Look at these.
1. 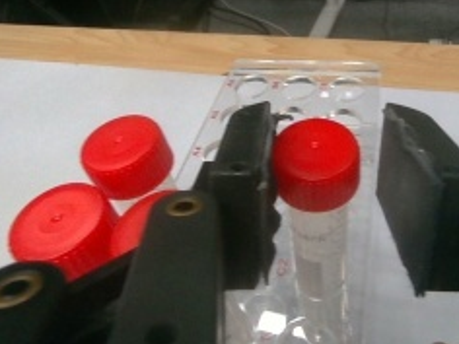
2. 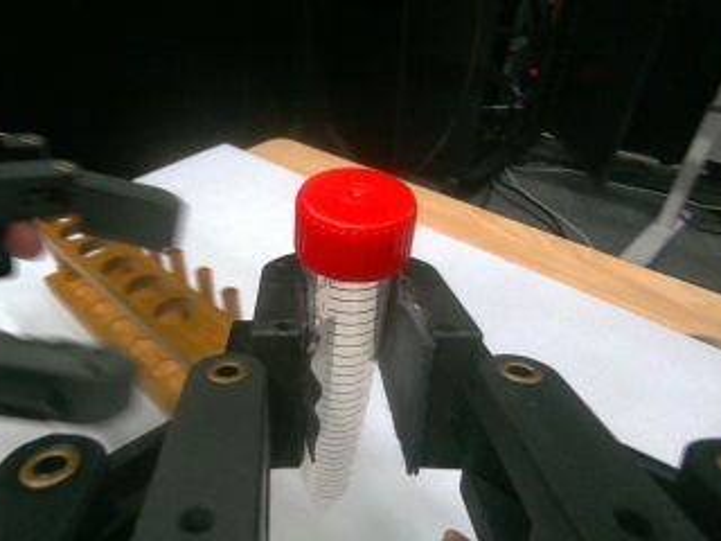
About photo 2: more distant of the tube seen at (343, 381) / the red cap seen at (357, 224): tube
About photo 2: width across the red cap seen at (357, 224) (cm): 1.9
